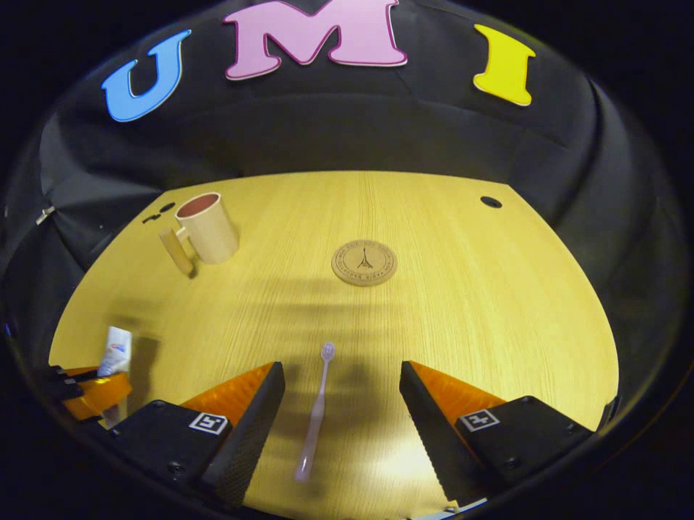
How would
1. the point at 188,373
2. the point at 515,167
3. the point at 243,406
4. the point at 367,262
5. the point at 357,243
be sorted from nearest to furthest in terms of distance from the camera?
the point at 243,406, the point at 188,373, the point at 367,262, the point at 357,243, the point at 515,167

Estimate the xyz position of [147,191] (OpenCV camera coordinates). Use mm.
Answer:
(-668, -275, 539)

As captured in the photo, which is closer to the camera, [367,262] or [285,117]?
[367,262]

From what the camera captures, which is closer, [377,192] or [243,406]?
[243,406]

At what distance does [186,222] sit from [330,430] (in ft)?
1.04

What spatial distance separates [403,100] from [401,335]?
495 millimetres

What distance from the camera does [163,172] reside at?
50.2 centimetres

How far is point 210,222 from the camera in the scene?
10.70 inches

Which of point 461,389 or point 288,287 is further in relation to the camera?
point 288,287

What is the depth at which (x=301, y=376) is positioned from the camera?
0.633 feet

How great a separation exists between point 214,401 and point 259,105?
1.842 feet

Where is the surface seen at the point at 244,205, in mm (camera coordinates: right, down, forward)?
(-214, -133, 448)

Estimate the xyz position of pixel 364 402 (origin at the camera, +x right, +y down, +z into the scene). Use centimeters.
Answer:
(1.8, 14.5, 17.2)

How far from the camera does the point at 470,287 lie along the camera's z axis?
0.27 metres

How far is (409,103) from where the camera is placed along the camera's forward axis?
1.228 feet

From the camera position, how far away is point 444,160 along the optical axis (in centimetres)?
49.8

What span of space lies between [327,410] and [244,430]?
0.427ft

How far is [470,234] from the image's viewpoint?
0.35 meters

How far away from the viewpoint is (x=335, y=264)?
304mm

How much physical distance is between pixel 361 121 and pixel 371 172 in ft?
0.50

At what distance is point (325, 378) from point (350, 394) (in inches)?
1.15

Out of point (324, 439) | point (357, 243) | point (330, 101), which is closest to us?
point (324, 439)

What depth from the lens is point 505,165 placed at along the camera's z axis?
469mm
